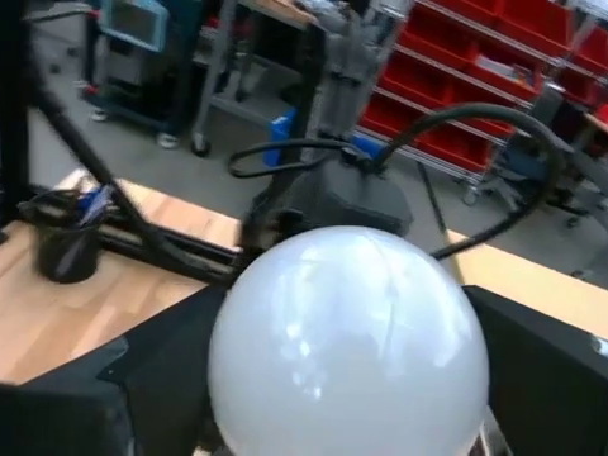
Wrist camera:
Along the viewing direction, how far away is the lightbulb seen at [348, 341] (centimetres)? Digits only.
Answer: 8.1
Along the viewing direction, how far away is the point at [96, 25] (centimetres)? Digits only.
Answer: 217.2
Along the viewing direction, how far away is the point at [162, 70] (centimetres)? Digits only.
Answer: 232.0
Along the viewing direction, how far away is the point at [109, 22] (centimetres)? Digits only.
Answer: 208.9
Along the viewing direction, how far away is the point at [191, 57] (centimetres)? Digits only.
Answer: 225.7
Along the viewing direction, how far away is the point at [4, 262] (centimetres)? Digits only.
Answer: 54.3
